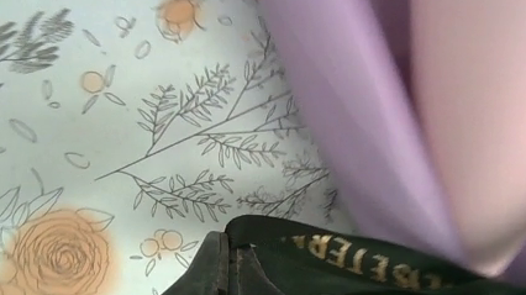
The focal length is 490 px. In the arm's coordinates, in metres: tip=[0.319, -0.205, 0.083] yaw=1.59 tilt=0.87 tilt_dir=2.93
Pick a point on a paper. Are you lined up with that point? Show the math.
Paper: at (477, 73)
Going straight down, the gripper lands at: (189, 221)
Error right in the picture ≈ 0.090 m
Error up in the picture ≈ 0.057 m
Picture right, in the arm's axes = (cos(yaw), sin(yaw)) = (cos(1.59), sin(1.59)) = (-0.019, 1.000)
Picture up, in the arm's axes = (-sin(yaw), cos(yaw)) = (-1.000, -0.019)
Move = error right × picture right + error up × picture up = 0.090 × (-0.019, 1.000) + 0.057 × (-1.000, -0.019) = (-0.059, 0.089) m
Target = tip + move = (0.319, -0.205) + (-0.059, 0.089) = (0.260, -0.116) m
Length of the move = √((-0.059)² + 0.089²) = 0.107 m
Lined up (within 0.02 m)? 0.107 ≥ 0.02, so no
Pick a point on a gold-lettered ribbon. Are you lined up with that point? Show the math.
Gold-lettered ribbon: at (378, 264)
Going straight down, the gripper lands at: (189, 221)
Error right in the picture ≈ 0.056 m
Error up in the picture ≈ -0.010 m
Picture right, in the arm's axes = (cos(yaw), sin(yaw)) = (cos(1.59), sin(1.59)) = (-0.019, 1.000)
Picture up, in the arm's axes = (-sin(yaw), cos(yaw)) = (-1.000, -0.019)
Move = error right × picture right + error up × picture up = 0.056 × (-0.019, 1.000) + (-0.010) × (-1.000, -0.019) = (0.009, 0.056) m
Target = tip + move = (0.319, -0.205) + (0.009, 0.056) = (0.328, -0.149) m
Length of the move = √(0.009² + 0.056²) = 0.057 m
Lined up (within 0.02 m)? 0.057 ≥ 0.02, so no
